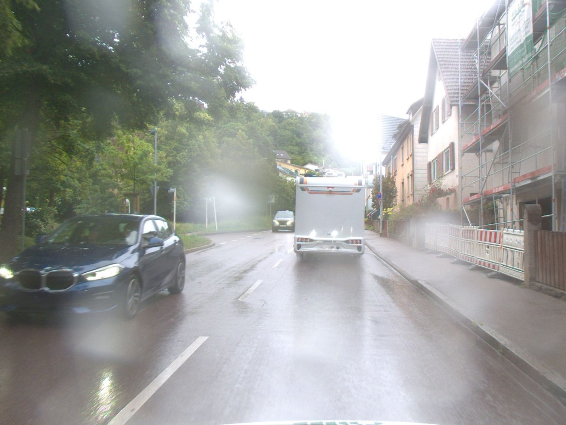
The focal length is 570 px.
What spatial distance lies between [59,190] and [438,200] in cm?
1788

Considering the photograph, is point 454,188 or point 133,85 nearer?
point 133,85

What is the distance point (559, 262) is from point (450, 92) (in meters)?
18.9

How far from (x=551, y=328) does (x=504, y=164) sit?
1449cm

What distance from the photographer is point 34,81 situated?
1318 cm

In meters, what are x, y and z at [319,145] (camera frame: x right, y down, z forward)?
(1.14, -1.98, 17.57)

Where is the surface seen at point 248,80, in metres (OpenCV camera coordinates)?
(-0.83, -3.08, 14.01)

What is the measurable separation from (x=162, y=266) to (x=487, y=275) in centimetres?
777

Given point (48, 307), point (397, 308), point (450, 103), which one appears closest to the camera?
point (48, 307)

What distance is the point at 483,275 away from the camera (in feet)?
43.3

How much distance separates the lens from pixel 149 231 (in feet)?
30.8

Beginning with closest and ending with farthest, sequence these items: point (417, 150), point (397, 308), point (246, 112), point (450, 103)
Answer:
point (397, 308) → point (246, 112) → point (450, 103) → point (417, 150)

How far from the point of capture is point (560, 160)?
15511 millimetres

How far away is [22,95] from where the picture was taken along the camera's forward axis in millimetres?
14359

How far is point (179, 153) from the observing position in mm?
59622

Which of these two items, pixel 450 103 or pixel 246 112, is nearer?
pixel 246 112

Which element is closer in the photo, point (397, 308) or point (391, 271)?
point (397, 308)

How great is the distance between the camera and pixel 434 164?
110 feet

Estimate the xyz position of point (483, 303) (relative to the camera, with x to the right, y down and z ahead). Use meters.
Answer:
(3.18, 1.37, 8.92)

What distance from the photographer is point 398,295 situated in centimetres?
1076

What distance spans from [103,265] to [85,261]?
9.7 inches

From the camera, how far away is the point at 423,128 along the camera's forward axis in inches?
1366

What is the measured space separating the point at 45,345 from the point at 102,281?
3.43 ft
